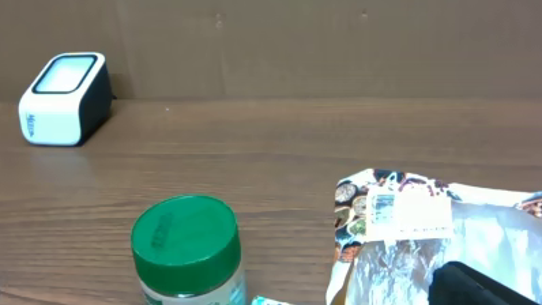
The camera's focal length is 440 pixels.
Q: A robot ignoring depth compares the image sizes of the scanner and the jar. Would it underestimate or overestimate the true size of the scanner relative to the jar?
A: underestimate
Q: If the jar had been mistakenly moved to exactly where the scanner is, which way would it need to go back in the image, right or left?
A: right
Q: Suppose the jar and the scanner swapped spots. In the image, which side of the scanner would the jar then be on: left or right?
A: left
